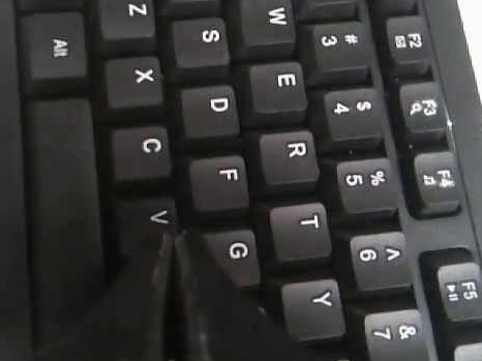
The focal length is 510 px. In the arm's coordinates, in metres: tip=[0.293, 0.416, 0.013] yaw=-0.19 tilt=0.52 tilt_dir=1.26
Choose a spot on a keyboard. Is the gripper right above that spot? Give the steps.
Keyboard: pixel (260, 89)
Spot straight below the gripper: (170, 295)
Gap right in the picture ≈ 0.024 m
Gap up in the picture ≈ 0.052 m
Picture right, in the arm's axes = (cos(yaw), sin(yaw)) = (cos(-0.19), sin(-0.19)) = (0.982, -0.189)
Picture up, in the arm's axes = (-sin(yaw), cos(yaw)) = (0.189, 0.982)
Move = gap right × picture right + gap up × picture up = 0.024 × (0.982, -0.189) + 0.052 × (0.189, 0.982) = (0.033, 0.047) m
Target = tip + move = (0.293, 0.416) + (0.033, 0.047) = (0.326, 0.463) m
Distance to move = √(0.033² + 0.047²) = 0.057 m
Lined up (within 0.02 m)? 0.057 ≥ 0.02, so no
